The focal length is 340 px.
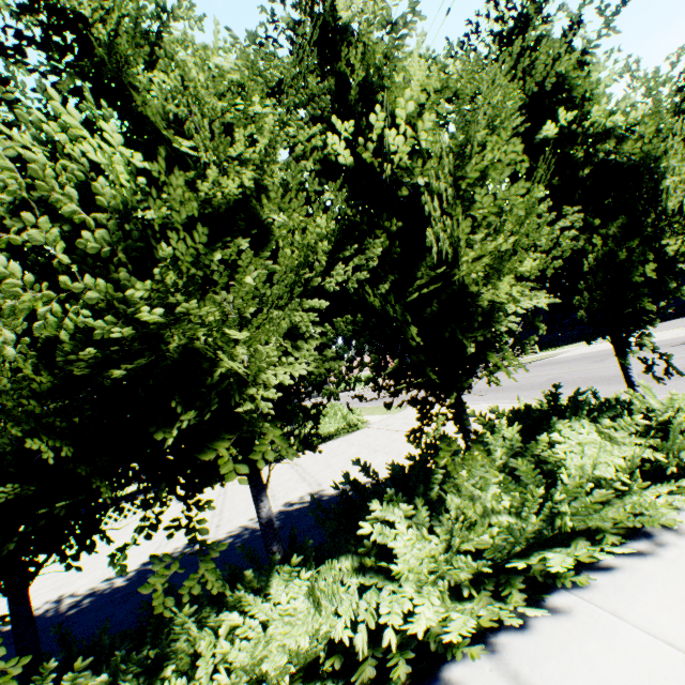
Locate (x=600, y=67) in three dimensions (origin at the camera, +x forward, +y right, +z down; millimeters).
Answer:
(4855, 3664, -3892)

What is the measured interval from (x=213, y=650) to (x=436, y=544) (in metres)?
2.11

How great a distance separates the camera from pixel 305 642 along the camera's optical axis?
2.81 metres

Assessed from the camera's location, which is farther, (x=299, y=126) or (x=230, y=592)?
(x=299, y=126)

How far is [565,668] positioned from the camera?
245 cm

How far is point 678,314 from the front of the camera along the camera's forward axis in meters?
23.1

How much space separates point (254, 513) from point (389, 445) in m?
4.78

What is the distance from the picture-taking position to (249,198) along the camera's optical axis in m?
3.15

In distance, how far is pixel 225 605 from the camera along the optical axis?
327 centimetres

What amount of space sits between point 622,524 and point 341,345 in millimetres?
3358

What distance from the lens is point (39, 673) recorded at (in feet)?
8.86

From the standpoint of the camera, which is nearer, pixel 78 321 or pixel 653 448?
pixel 78 321

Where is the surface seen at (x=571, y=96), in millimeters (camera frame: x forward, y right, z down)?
(4773, 3185, -3423)

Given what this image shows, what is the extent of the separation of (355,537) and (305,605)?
2.42 ft

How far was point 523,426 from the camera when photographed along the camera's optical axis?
14.6ft

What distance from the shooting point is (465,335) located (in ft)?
10.6

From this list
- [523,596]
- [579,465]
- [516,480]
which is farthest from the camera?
[516,480]

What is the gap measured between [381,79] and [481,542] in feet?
15.4

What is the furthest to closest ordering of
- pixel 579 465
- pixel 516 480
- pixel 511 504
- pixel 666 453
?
pixel 666 453 → pixel 516 480 → pixel 579 465 → pixel 511 504

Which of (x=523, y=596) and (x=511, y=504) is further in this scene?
(x=511, y=504)

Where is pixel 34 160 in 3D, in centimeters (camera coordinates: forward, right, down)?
(175, -157, -93)

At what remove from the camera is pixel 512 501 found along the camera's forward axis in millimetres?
3412

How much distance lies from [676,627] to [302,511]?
645 cm
